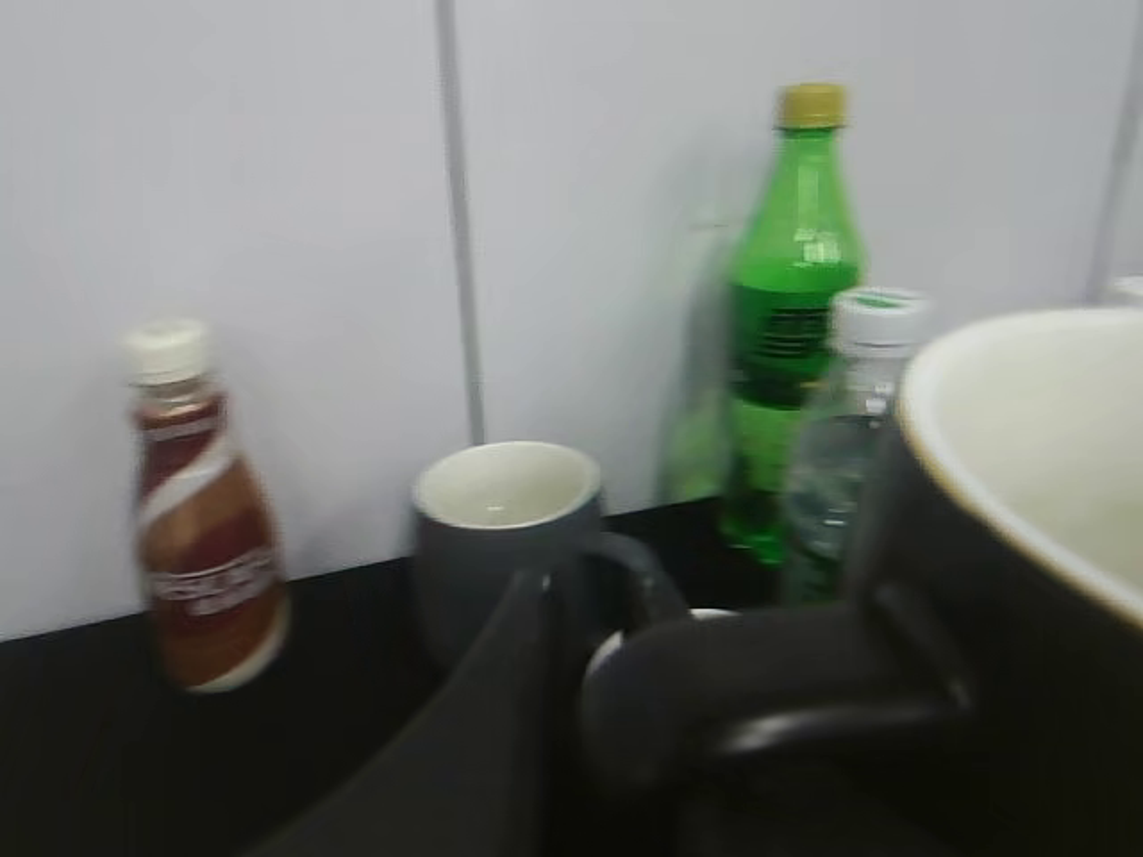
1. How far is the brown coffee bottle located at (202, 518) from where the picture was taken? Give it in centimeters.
36.1 centimeters.
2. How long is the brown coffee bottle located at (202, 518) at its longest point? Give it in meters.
0.158 meters.
